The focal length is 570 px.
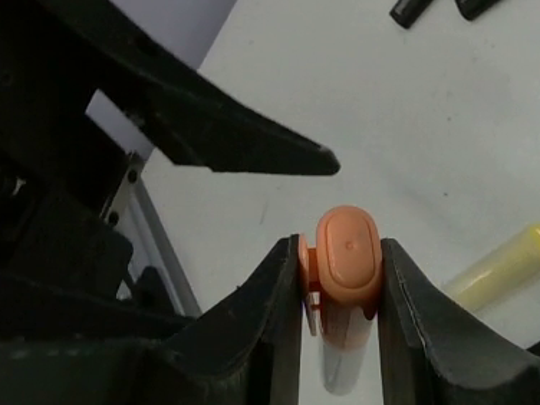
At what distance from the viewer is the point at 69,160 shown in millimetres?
207

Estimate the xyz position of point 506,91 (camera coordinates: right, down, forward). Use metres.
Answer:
(0.155, -0.073, 0.351)

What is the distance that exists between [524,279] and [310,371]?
19.0 centimetres

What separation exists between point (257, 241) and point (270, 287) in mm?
424

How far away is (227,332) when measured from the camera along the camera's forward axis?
3.42 inches

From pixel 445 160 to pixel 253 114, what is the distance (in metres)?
0.217

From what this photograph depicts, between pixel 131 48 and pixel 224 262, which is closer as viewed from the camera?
pixel 131 48

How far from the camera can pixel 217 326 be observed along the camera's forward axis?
0.293ft

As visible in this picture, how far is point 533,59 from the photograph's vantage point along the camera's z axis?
1.115 feet

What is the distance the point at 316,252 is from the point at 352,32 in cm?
40.5

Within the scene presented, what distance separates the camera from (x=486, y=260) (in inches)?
12.80

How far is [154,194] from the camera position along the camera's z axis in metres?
0.722

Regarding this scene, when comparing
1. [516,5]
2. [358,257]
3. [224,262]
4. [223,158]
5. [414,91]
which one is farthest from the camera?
[224,262]

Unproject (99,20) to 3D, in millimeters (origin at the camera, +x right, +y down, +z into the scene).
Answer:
(-55, -59, 188)

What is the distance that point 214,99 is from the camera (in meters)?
0.198

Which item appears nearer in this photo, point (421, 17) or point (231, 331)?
point (231, 331)

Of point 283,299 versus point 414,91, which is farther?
point 414,91

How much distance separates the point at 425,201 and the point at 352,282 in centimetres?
28.3

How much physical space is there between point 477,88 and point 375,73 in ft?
0.344

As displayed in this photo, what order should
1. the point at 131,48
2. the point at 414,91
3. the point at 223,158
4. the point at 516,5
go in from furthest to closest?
the point at 414,91, the point at 516,5, the point at 223,158, the point at 131,48

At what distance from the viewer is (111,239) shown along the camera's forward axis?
0.729ft

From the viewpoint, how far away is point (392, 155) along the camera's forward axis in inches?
16.51

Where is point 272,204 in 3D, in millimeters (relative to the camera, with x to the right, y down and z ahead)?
(3, 2, 526)
